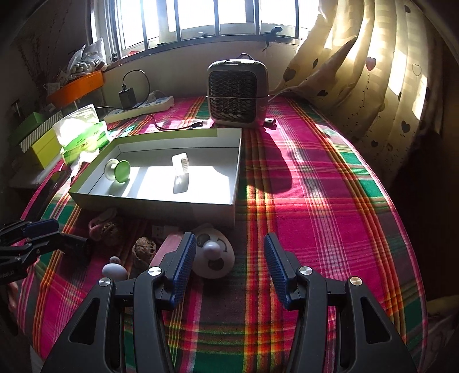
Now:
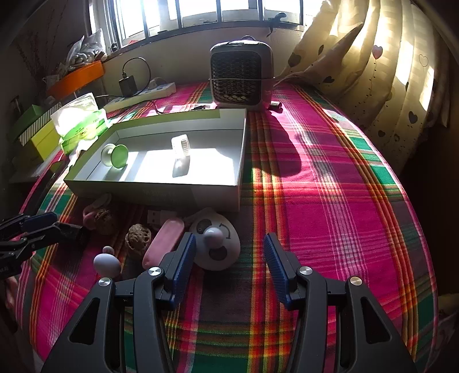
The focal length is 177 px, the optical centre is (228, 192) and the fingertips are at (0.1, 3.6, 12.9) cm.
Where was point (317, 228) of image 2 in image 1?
[305, 241]
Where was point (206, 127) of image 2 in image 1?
[204, 145]
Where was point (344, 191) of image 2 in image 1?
[331, 206]
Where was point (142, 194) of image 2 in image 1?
[145, 209]
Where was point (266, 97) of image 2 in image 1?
[261, 114]
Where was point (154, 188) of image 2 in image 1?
[156, 204]
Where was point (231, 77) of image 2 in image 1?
[227, 96]
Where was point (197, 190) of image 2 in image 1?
[196, 208]
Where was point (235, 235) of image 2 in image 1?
[230, 248]
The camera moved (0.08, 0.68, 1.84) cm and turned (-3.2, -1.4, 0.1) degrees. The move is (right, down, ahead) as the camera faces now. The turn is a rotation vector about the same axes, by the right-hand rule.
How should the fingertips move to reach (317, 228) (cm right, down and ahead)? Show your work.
In image 1: (305, 241)
Lens distortion: too large to triangulate
Depth ≈ 14.1 cm
Right of the camera ≈ 7.9 cm
Down from the camera ≈ 3.2 cm
Offset = (right, down, depth) - fingertips = (7.9, 3.2, 14.1) - (0.1, 3.6, 12.9) = (7.8, -0.4, 1.2) cm
Between the fingers? no
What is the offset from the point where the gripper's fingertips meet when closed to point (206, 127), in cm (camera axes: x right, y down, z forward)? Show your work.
In image 1: (204, 145)
Lens distortion: small
Corrected for the turn = (204, 145) rotated by (3.2, 1.4, -0.1) degrees = (208, 134)
Parallax in y = 134 - 127 = 7 px, too small to triangulate
Depth ≈ 25.1 cm
Right of the camera ≈ -3.3 cm
Down from the camera ≈ -9.7 cm
Offset = (right, down, depth) - fingertips = (-3.3, -9.7, 25.1) - (0.1, 3.6, 12.9) = (-3.4, -13.3, 12.2) cm
Between the fingers? no
